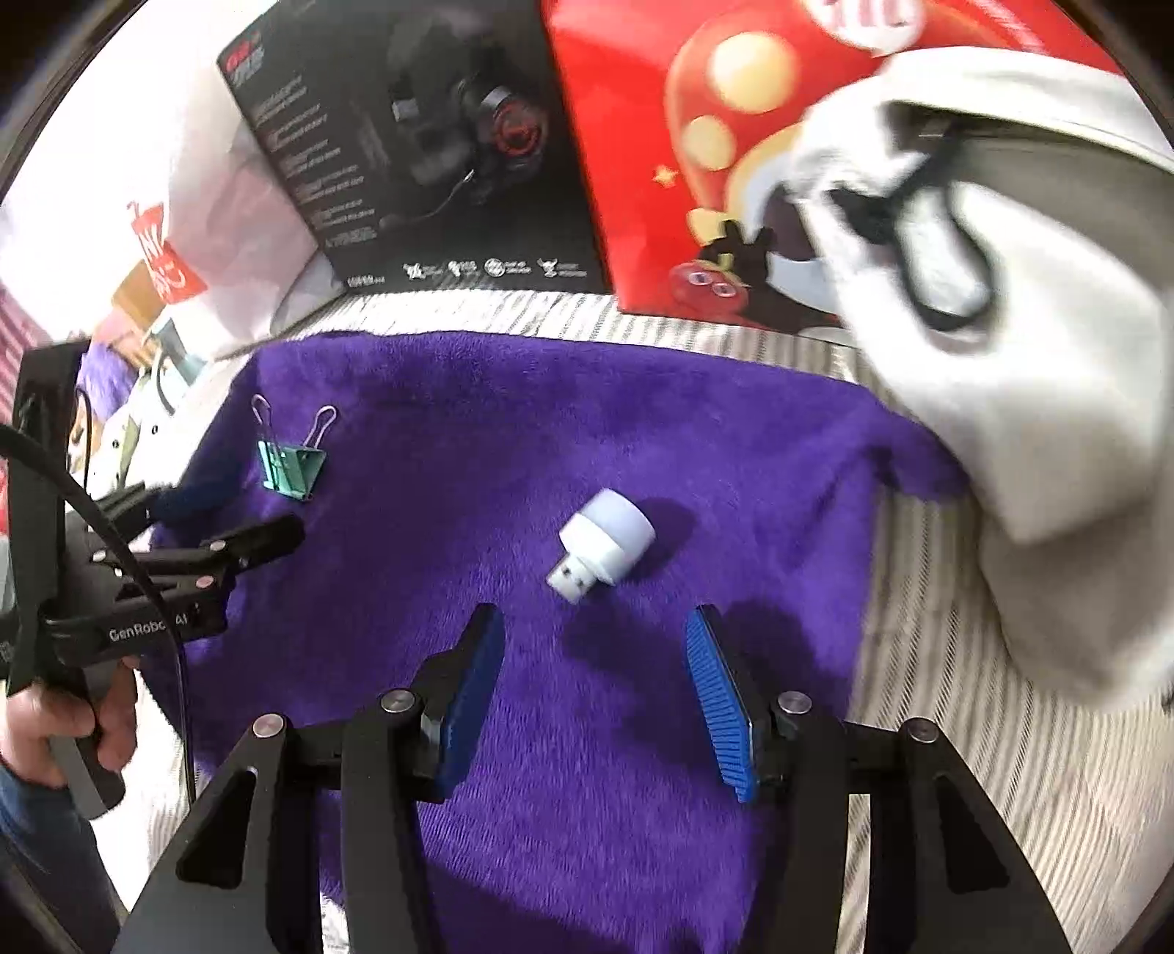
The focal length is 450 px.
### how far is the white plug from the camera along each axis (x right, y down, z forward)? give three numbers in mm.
(4, 10, 133)

